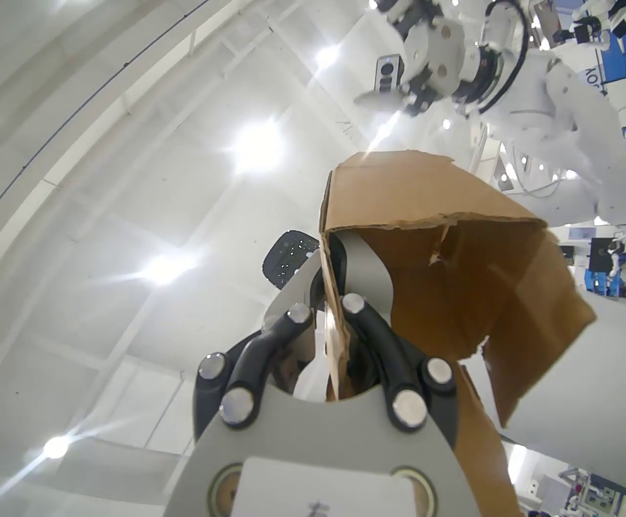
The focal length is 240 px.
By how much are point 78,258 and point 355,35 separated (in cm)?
580.6

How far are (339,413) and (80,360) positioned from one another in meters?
5.640

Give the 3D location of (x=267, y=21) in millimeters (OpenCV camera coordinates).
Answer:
(-887, -3570, 3529)

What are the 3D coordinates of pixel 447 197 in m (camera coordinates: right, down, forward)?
(0.053, -0.021, 0.099)

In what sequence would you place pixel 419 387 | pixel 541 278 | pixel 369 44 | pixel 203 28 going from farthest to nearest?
pixel 369 44 → pixel 203 28 → pixel 541 278 → pixel 419 387

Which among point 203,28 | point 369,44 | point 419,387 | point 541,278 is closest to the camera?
point 419,387

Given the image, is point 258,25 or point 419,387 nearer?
point 419,387

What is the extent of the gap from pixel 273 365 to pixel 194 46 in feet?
16.170

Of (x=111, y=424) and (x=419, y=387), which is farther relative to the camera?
(x=111, y=424)

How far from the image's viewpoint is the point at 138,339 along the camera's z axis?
12.500ft

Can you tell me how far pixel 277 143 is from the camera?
3791 millimetres

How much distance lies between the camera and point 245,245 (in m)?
3.911

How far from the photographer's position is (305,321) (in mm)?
84

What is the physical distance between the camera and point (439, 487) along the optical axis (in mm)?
44

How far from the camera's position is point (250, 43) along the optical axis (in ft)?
11.466

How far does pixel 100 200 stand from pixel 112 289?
1417 mm

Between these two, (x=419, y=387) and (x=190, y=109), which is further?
(x=190, y=109)

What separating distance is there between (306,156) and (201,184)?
5.769ft

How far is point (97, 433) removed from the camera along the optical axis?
379.2 centimetres

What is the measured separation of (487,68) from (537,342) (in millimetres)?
281

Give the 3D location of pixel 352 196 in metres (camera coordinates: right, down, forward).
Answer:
(0.014, -0.022, 0.107)

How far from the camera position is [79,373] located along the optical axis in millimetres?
3444

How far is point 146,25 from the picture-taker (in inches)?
115.59
